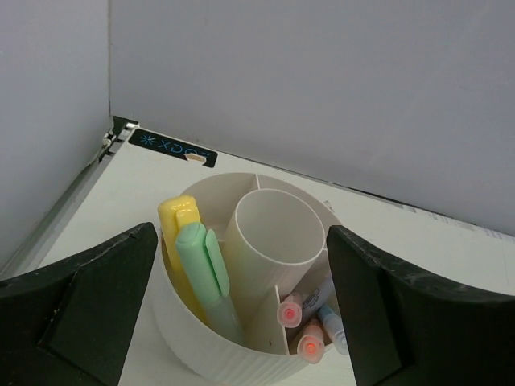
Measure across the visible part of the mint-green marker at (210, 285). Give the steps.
Real span ≈ 2.0 cm
Edges: (193, 291), (229, 279)
Apparent span = sqrt((229 - 193)^2 + (291 - 279)^2) = 38 px
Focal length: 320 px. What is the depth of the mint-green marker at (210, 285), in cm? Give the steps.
Distance = focal length * real span / apparent span = 320 * 2.0 / 38 = 16.8 cm
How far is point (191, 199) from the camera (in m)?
0.183
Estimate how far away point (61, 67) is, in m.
0.288
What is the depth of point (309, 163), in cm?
47.2
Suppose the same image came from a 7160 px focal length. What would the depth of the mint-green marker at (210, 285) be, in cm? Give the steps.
Distance = focal length * real span / apparent span = 7160 * 2.0 / 38 = 376.8 cm
